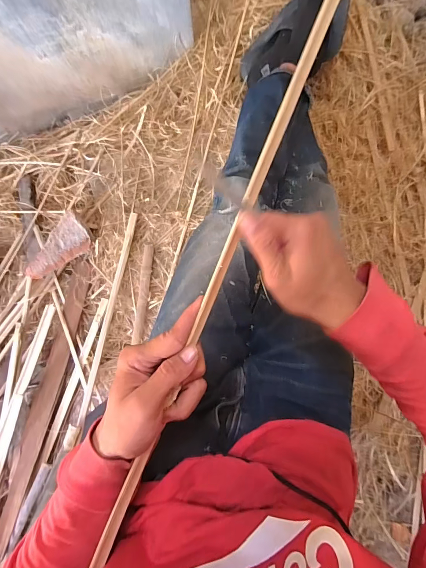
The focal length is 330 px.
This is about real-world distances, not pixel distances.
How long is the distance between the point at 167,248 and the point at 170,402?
584 millimetres

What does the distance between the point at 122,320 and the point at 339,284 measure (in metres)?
0.639

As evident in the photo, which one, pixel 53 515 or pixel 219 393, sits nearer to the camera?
pixel 53 515

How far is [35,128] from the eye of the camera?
2.980 feet

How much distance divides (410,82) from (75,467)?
1084 millimetres

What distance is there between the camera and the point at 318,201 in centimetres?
60.0

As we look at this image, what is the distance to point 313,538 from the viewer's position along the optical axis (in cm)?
32.6

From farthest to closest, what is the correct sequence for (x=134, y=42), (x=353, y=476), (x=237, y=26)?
1. (x=237, y=26)
2. (x=134, y=42)
3. (x=353, y=476)

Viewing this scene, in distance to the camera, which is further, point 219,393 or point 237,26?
point 237,26

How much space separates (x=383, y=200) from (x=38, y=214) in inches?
34.54

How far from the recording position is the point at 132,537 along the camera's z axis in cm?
36.7

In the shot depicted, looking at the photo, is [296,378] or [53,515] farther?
[296,378]

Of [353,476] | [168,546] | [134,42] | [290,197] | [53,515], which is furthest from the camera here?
[134,42]

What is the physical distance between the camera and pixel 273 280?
286mm

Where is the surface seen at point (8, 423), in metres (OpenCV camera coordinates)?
(-0.465, 0.317, 0.755)

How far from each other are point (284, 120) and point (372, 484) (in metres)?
0.822

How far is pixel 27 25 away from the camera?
63.8cm

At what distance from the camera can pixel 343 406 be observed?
0.481 metres

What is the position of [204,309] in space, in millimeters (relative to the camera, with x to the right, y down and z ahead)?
(-7, 23, 295)

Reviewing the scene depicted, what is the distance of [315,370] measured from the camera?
0.478m

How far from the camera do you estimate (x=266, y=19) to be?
82.0 centimetres

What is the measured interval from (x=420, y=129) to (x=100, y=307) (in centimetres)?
93.4

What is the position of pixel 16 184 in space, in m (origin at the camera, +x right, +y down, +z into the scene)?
(-0.520, -0.264, 0.871)
